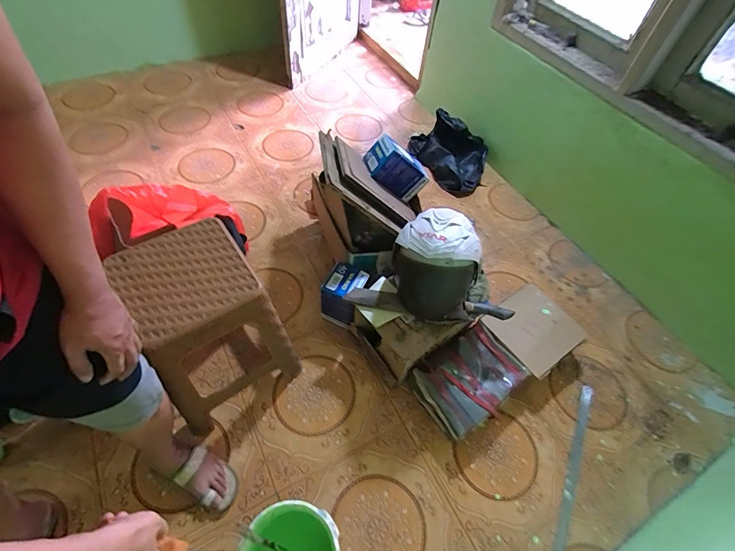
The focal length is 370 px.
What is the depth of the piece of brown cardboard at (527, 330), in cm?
122.7
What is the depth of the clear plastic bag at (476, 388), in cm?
116.3
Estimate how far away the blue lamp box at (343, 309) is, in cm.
125.8
